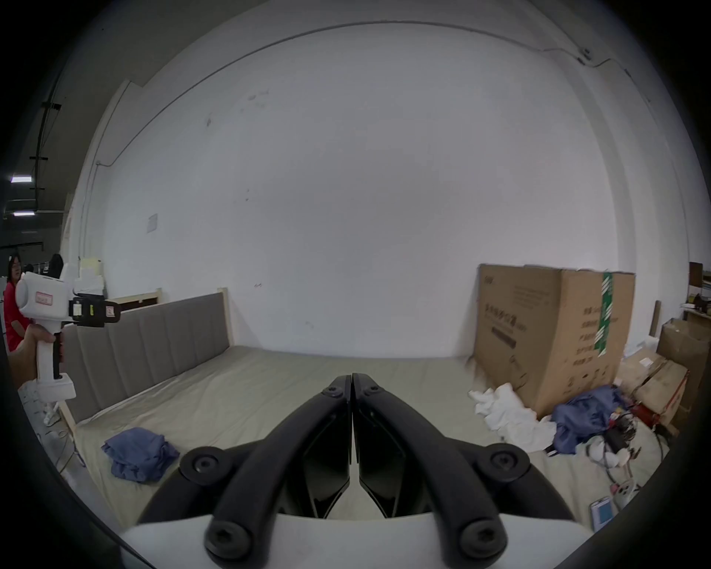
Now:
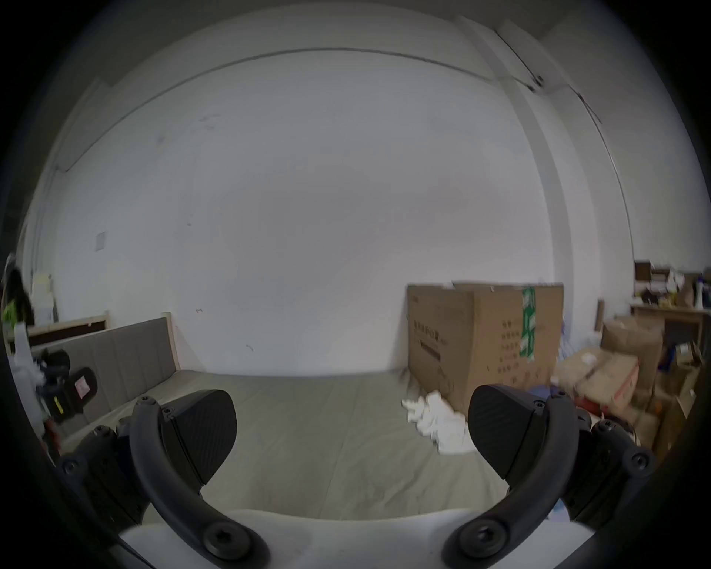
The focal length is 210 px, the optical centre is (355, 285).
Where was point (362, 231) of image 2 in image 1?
[432, 206]
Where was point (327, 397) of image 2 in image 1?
[390, 381]
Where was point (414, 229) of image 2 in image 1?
[486, 206]
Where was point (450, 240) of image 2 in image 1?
[522, 220]
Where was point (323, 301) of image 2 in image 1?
[390, 279]
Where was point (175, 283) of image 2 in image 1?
[232, 259]
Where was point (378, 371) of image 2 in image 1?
[443, 357]
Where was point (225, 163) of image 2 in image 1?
[282, 139]
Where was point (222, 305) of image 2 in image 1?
[282, 280]
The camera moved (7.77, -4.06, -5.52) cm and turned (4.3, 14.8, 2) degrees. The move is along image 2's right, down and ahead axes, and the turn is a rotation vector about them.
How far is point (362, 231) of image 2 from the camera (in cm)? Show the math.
Match in image 1: (432, 206)
Lens distortion: too large to triangulate
Estimated depth ~ 113.5 cm
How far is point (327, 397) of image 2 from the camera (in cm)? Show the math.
Match in image 1: (390, 381)
Lens distortion: too large to triangulate
Estimated depth ~ 86.5 cm
